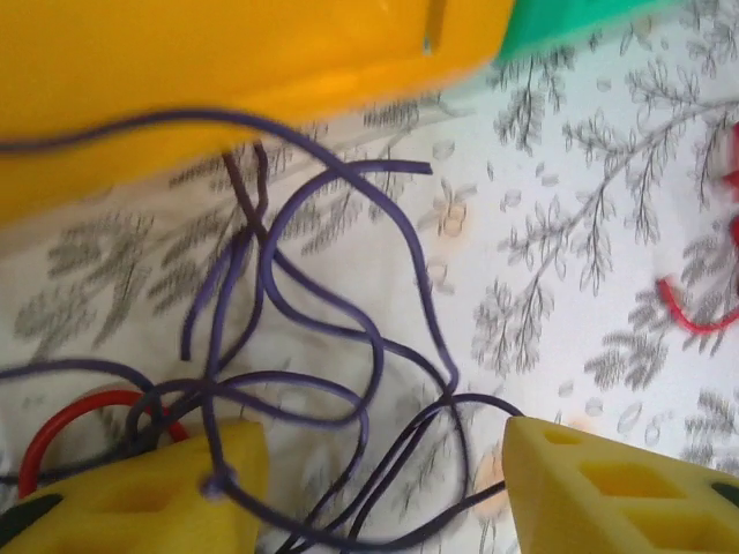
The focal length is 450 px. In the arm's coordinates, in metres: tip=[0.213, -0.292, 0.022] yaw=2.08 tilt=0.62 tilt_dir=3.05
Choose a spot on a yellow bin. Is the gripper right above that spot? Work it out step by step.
Yellow bin: pixel (231, 69)
Spot straight below the gripper: (364, 428)
Error right in the picture ≈ -0.032 m
Error up in the picture ≈ 0.060 m
Picture right, in the arm's axes = (cos(yaw), sin(yaw)) = (cos(2.08), sin(2.08)) = (-0.487, 0.873)
Picture up, in the arm's axes = (-sin(yaw), cos(yaw)) = (-0.873, -0.487)
Move = error right · picture right + error up · picture up = -0.032 · (-0.487, 0.873) + 0.060 · (-0.873, -0.487) = (-0.037, -0.057) m
New position = tip + move = (0.213, -0.292) + (-0.037, -0.057) = (0.176, -0.349) m
Distance to move = √((-0.037)² + (-0.057)²) = 0.068 m
Lined up (within 0.02 m)? 0.068 ≥ 0.02, so no
